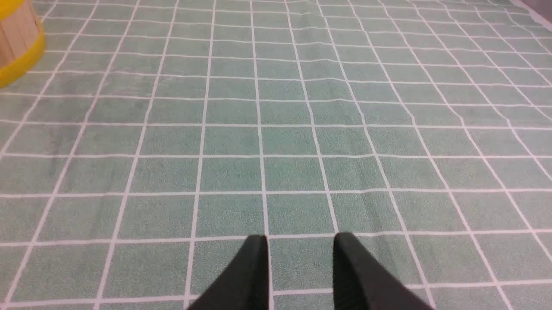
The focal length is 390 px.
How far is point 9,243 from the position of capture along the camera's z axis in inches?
9.52

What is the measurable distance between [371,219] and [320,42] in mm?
268

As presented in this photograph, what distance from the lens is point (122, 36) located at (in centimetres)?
44.4

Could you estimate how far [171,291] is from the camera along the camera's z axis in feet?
0.750

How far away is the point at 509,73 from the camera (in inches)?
18.01

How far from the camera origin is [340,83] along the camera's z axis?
0.411 meters

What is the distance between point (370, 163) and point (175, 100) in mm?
186

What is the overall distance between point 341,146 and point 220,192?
0.114m

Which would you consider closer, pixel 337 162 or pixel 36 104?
pixel 337 162

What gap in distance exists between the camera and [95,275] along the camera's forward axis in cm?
23.2

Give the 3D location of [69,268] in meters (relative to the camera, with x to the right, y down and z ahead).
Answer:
(-0.127, 0.063, 0.233)

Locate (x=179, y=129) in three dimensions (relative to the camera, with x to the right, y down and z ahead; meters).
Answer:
(-0.090, -0.028, 0.335)

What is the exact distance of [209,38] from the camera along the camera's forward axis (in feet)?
1.502

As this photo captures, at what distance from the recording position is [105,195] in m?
0.276

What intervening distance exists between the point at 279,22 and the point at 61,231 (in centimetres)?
36.6

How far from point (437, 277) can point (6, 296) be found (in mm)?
255

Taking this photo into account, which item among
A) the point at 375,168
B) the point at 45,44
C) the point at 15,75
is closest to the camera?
the point at 375,168

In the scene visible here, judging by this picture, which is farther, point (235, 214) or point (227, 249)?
point (235, 214)

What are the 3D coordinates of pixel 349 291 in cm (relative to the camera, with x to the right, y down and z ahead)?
(1.6, 3.1, 9.5)

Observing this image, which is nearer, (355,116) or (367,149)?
(367,149)

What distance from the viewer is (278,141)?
33.5 cm

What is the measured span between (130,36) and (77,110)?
0.465 ft

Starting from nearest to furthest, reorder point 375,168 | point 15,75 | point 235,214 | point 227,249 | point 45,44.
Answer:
point 227,249 < point 235,214 < point 375,168 < point 15,75 < point 45,44
